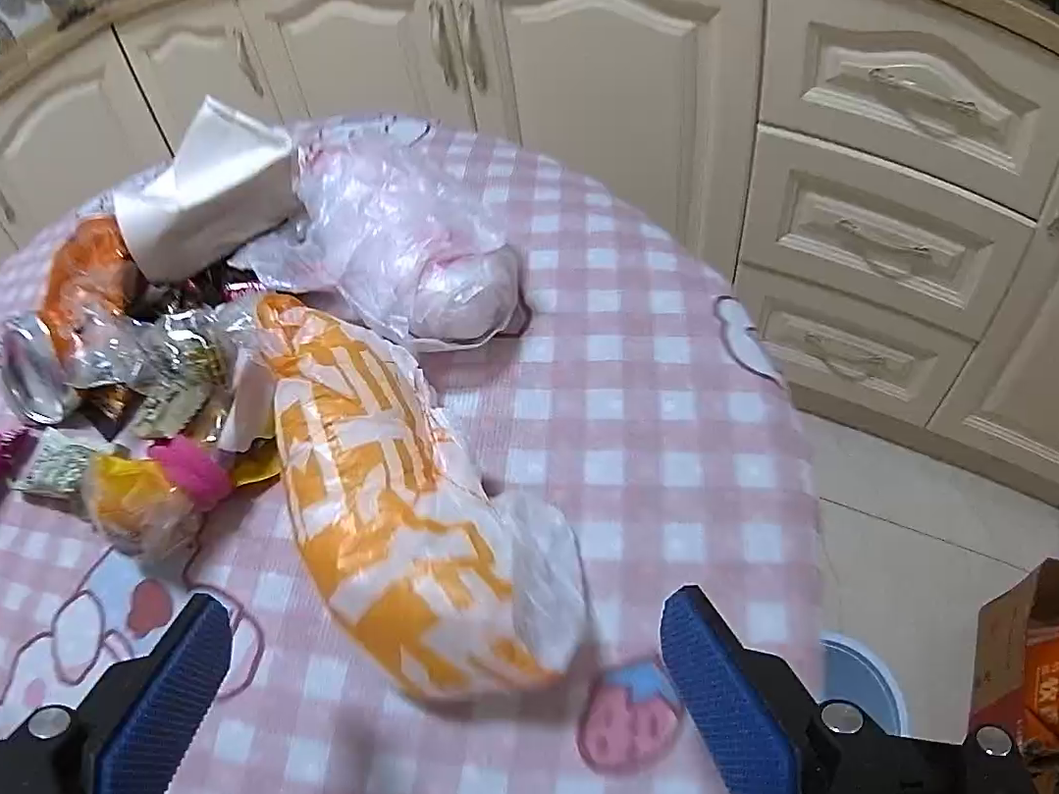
The width across the puffy orange-and-white plastic bag @ 461,591 works out to 5.3 cm.
